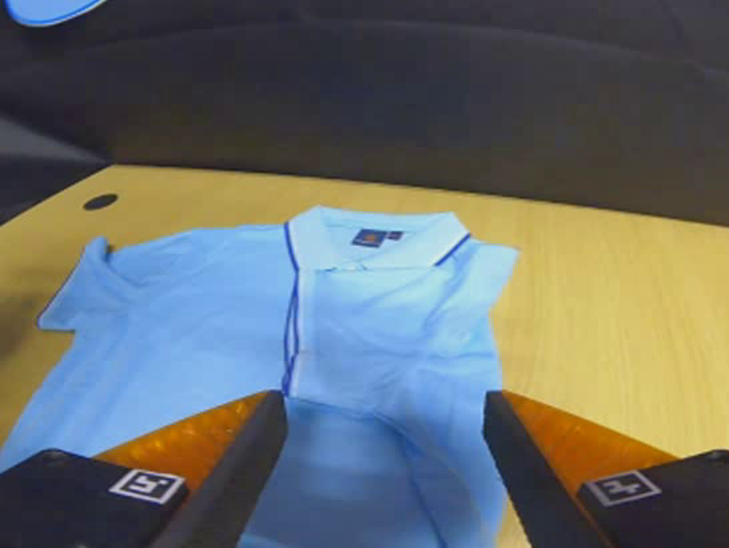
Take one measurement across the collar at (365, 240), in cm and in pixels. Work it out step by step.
Actual size: about 16.6 cm
Edges: (287, 236), (459, 245)
Apparent size = sqrt((459 - 287)^2 + (245 - 236)^2) = 172 px
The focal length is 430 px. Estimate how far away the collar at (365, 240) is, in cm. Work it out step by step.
Distance = focal length * actual size / apparent size = 430 * 16.6 / 172 = 41.5 cm
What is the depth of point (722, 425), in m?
0.198
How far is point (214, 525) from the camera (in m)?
0.066
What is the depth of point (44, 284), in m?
0.347
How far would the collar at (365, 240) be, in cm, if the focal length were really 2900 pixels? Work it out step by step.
Distance = focal length * actual size / apparent size = 2900 * 16.6 / 172 = 279.9 cm
